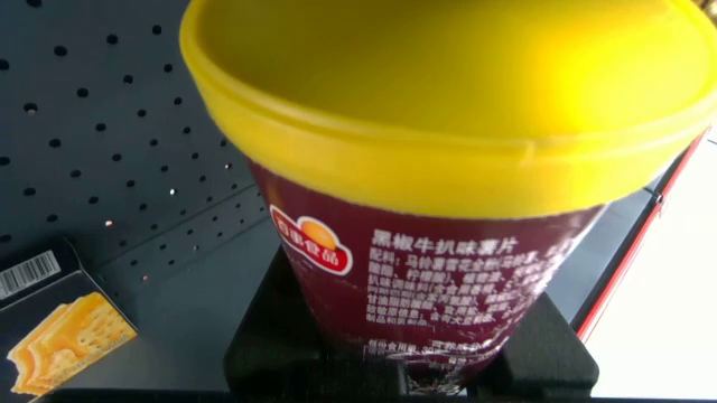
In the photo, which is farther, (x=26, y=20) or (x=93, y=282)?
(x=93, y=282)

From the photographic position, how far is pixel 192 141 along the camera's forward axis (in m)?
0.284

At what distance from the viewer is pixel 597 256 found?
42.3cm

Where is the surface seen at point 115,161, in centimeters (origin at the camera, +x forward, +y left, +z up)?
(25.1, 16.1, 3.1)

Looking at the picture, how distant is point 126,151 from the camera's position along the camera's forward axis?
25.1 centimetres

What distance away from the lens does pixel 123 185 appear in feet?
0.872

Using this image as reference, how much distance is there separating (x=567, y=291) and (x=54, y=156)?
1.457 ft

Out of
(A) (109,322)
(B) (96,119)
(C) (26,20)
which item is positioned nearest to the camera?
(C) (26,20)

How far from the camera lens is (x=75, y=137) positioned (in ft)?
0.734

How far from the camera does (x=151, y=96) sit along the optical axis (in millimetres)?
241

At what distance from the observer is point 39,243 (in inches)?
9.74

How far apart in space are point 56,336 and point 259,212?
190 mm

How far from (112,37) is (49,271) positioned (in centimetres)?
14.6

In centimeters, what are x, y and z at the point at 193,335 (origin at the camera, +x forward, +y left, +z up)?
(31.6, 13.7, -10.8)

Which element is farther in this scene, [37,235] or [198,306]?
[198,306]

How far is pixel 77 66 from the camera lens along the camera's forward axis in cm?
20.2

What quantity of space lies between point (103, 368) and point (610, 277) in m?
0.482
